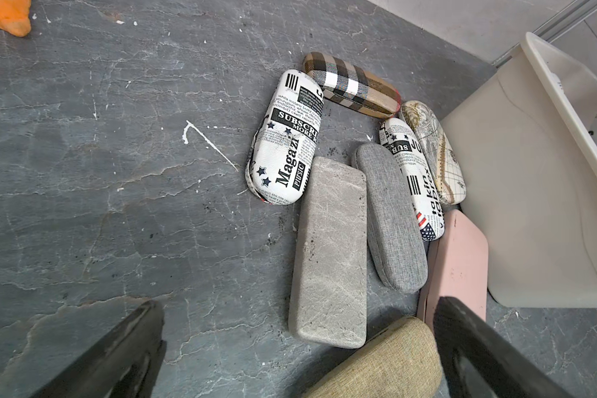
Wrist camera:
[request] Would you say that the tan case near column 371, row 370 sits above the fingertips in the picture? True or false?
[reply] False.
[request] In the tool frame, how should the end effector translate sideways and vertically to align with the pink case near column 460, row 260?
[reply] Right: 18.9 centimeters / down: 16.5 centimeters.
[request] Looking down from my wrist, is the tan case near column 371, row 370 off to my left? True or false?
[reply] False.
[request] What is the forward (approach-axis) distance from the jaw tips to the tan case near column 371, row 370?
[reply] About 7.3 centimeters.
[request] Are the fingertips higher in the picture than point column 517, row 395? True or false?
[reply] True.
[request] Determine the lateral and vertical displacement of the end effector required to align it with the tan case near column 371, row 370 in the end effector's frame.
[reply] Right: 5.7 centimeters / down: 16.1 centimeters.
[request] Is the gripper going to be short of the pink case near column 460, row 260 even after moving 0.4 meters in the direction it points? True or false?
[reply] False.
